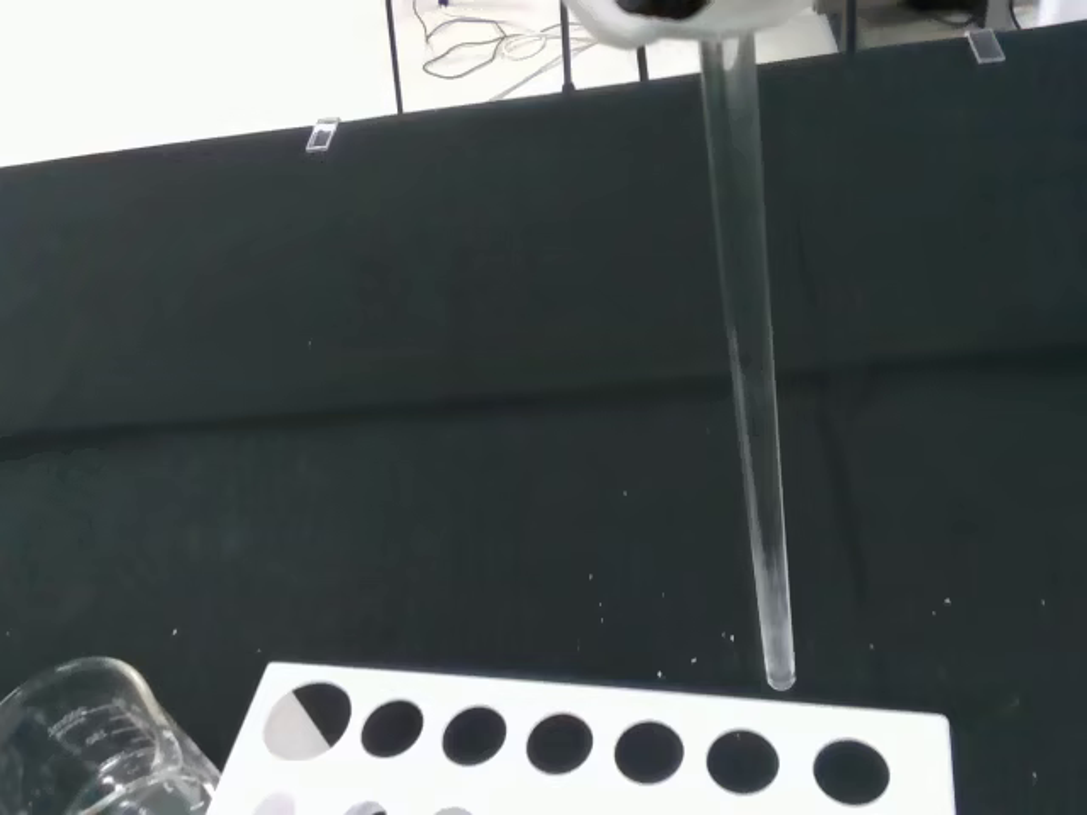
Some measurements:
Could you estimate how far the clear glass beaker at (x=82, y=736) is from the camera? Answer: ~15.7 inches
